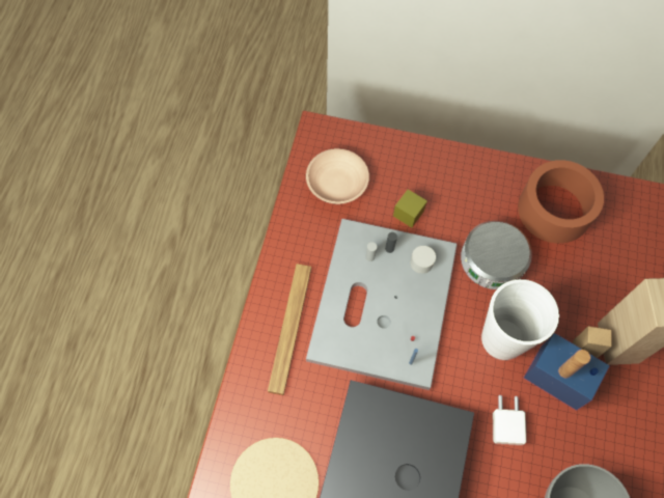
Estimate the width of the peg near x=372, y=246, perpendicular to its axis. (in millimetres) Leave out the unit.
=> 12
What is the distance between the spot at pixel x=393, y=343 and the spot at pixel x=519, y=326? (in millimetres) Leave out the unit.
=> 160
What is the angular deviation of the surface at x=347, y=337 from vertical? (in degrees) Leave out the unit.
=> 90
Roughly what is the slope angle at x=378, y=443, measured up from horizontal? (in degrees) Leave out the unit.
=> 0
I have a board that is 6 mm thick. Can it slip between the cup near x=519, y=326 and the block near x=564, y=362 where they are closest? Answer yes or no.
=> Yes
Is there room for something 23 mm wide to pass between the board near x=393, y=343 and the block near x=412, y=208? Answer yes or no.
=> No
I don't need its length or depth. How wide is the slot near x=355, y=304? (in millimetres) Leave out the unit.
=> 22
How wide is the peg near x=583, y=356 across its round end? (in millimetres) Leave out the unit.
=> 15
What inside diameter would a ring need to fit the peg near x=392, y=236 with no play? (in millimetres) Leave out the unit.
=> 12
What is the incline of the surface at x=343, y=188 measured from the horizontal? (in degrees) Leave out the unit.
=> 1
